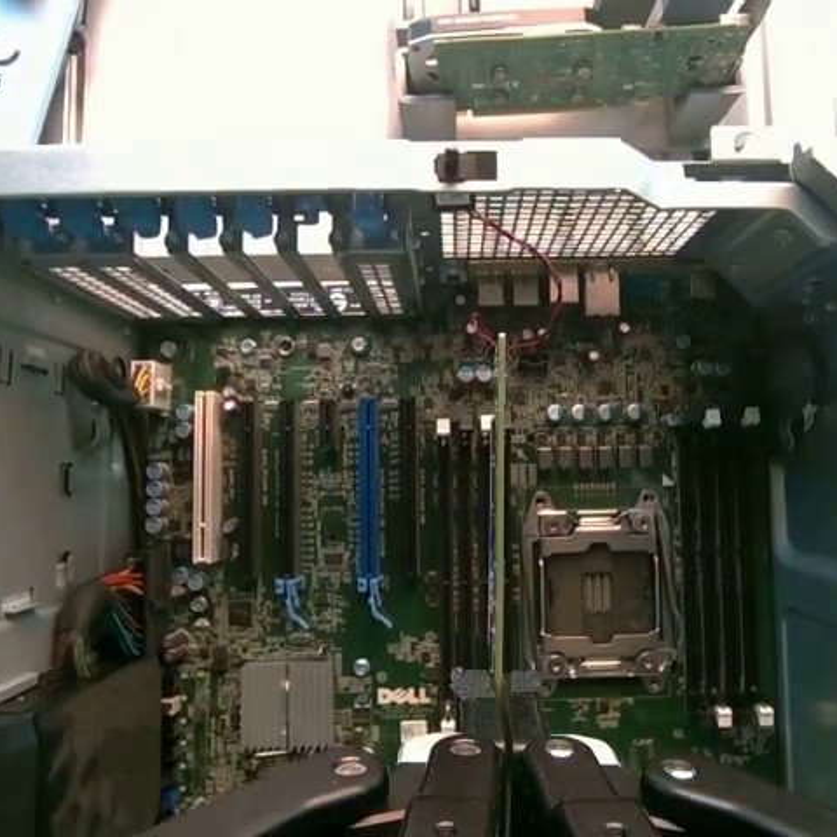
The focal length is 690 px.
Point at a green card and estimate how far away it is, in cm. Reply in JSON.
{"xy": [581, 60], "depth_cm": 32.9}
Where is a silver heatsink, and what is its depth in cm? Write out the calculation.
Pixel: (288, 707)
Opposite edges: (241, 705), (333, 705)
Size in pixels = 333 - 241 = 92 px
Real size ≈ 4.5 cm
Depth = focal length × real size / size in pixels = 690 × 4.5 / 92 = 33.8 cm
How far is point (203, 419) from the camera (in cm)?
34.4
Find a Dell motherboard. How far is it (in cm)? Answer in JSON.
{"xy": [407, 670], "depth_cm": 34.8}
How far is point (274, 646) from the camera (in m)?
0.349
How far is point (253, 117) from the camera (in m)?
0.386
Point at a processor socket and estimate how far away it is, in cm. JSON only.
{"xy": [605, 585], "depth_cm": 35.2}
